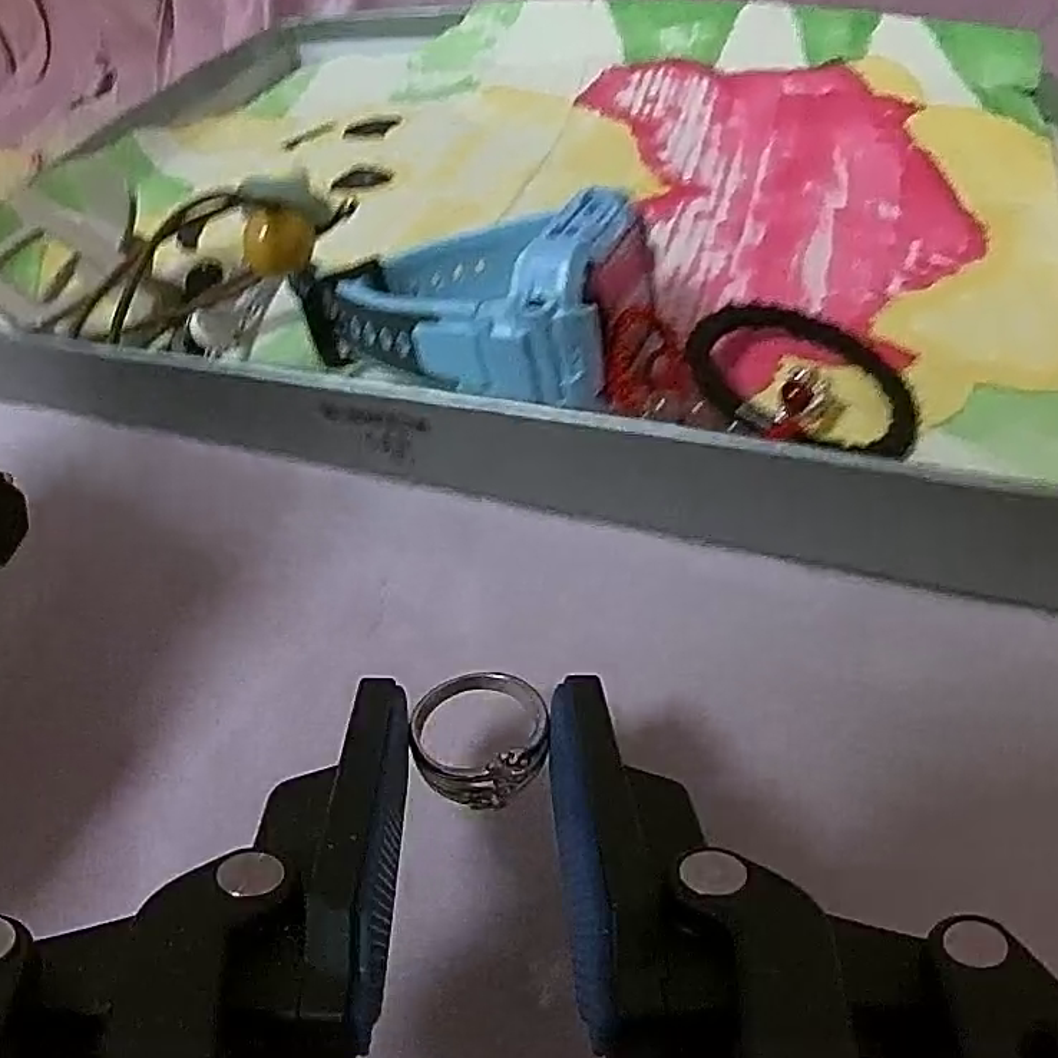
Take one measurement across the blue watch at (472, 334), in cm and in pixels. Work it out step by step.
Actual size: about 6.4 cm
Edge pixels: (377, 364), (650, 279)
Size in pixels = sqrt((650 - 377)^2 + (364 - 279)^2) = 286 px
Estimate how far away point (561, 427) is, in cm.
15.3
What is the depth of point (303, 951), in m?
0.069
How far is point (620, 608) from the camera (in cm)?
16.1
